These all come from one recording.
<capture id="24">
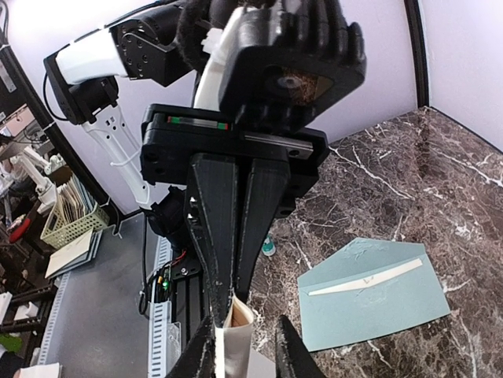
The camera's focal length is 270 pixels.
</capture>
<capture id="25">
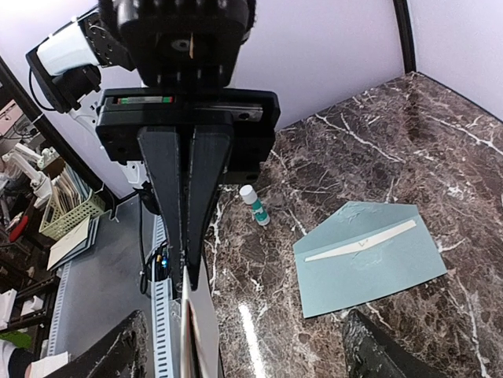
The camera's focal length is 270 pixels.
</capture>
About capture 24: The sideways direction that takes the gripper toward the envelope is right.
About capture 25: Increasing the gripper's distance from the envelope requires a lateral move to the left.
